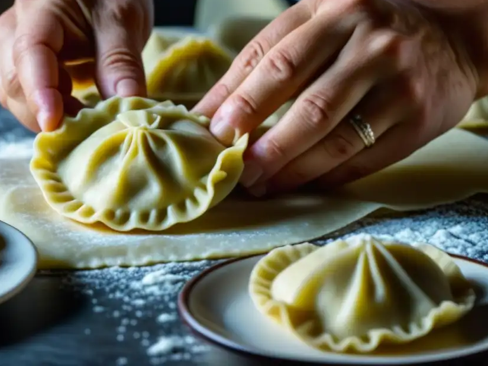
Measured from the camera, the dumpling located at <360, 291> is 0.535 meters away.
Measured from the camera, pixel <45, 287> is 0.597 meters away.
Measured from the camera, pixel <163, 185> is 0.681 meters away.
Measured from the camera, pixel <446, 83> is 0.734 meters away.
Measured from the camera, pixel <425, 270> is 0.551 meters away.
